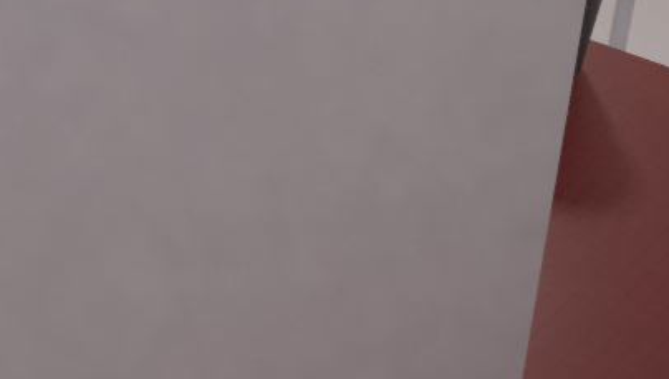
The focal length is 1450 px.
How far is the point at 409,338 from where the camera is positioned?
0.58m

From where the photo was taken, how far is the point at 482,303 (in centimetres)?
59.4

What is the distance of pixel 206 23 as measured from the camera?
1.425 feet

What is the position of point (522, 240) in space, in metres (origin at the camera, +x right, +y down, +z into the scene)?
(0.075, 0.021, 0.589)

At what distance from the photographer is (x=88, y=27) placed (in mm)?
409

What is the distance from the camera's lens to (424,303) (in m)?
0.57

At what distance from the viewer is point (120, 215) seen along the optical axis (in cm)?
45.1

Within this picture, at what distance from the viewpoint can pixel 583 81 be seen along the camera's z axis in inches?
36.08

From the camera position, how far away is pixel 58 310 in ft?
1.49

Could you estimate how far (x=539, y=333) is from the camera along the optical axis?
2.338ft
